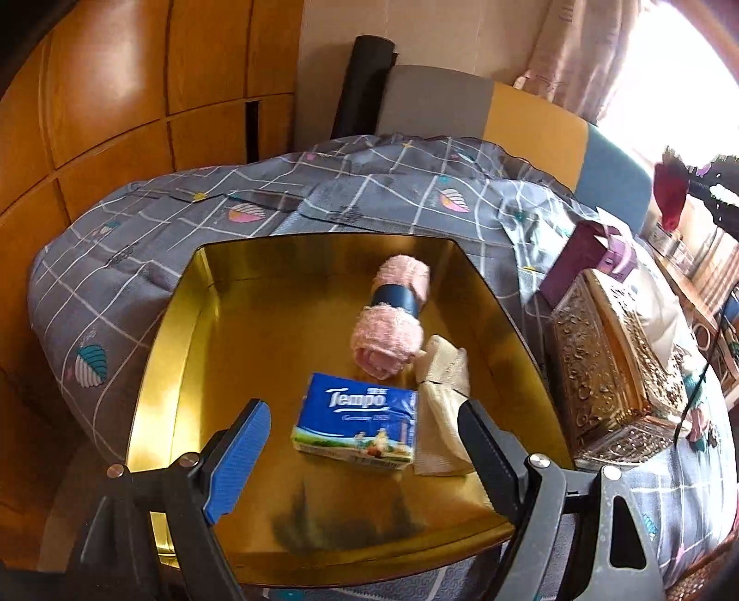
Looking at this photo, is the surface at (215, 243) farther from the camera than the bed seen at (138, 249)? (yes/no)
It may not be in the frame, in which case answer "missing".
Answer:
No.
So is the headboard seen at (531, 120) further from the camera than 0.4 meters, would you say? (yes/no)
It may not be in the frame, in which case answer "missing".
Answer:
Yes.
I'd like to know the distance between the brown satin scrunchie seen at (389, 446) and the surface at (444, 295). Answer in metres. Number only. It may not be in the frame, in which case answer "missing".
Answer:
missing
